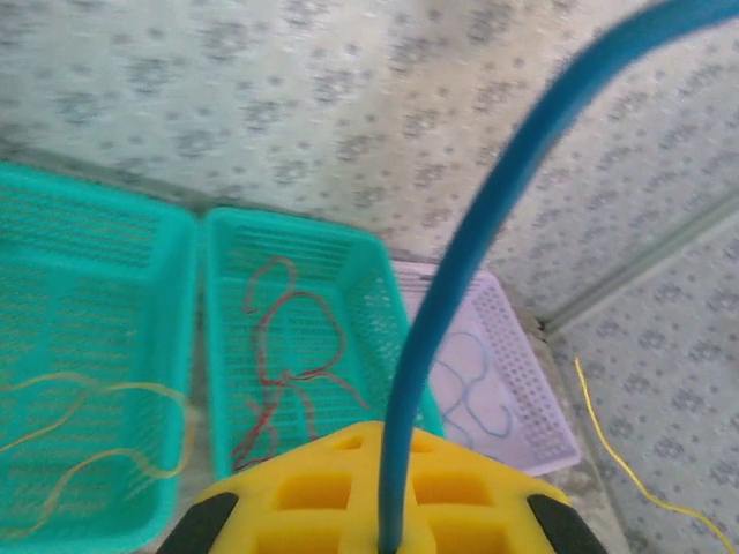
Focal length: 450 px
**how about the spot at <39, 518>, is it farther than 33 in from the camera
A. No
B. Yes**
A

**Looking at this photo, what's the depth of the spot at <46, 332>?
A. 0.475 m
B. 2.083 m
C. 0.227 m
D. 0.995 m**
A

